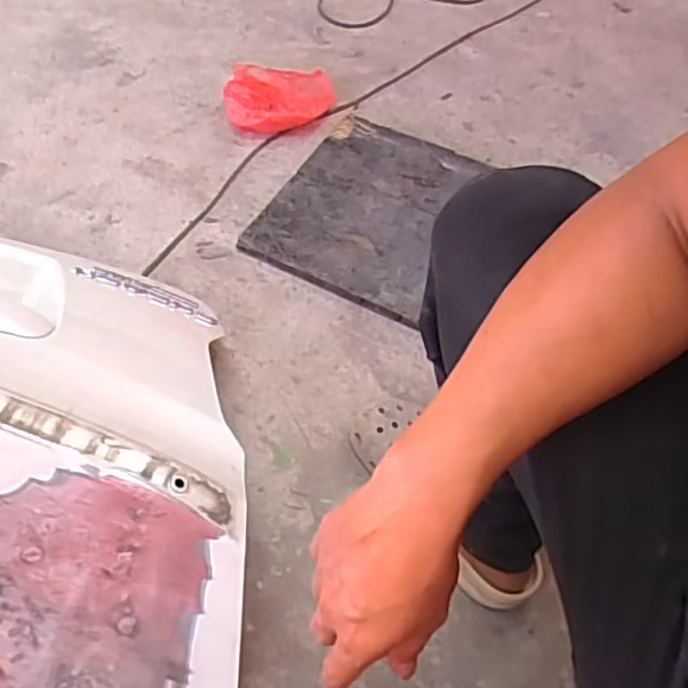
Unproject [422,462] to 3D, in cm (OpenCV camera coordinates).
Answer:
(4.1, 6.3, 38.6)

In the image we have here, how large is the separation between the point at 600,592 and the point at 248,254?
67.2 centimetres

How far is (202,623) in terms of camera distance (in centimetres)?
53.0

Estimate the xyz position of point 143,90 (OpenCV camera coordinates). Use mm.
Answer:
(-357, -450, 1160)

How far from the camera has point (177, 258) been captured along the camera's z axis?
3.141 feet

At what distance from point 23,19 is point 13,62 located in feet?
0.402

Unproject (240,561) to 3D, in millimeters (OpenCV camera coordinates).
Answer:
(-80, 162, 530)

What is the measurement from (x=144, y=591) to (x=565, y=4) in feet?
5.230

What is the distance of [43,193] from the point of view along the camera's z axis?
3.212 ft

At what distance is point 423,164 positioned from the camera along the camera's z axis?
3.719ft

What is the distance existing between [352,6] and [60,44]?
629mm

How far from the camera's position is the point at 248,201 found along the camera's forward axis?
1.044 metres

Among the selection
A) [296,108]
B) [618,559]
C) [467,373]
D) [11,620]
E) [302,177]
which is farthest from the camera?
[296,108]

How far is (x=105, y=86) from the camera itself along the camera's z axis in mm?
1134

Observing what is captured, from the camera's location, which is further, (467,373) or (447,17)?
(447,17)

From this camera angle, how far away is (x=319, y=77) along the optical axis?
4.216ft

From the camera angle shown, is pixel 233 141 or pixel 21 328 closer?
pixel 21 328

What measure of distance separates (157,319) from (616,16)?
4.360 feet

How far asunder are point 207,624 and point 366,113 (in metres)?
0.949

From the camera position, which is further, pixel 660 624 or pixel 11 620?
pixel 11 620

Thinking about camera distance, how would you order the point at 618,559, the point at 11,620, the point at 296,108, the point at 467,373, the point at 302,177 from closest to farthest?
the point at 467,373 → the point at 618,559 → the point at 11,620 → the point at 302,177 → the point at 296,108

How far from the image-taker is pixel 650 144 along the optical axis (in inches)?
50.53

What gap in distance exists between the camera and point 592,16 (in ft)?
5.165
